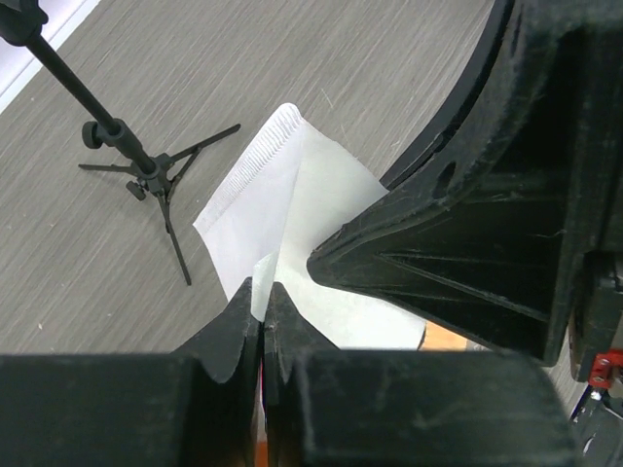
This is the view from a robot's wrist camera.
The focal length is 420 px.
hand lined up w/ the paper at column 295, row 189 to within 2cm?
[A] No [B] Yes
A
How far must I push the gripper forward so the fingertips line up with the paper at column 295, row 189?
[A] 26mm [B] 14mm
B
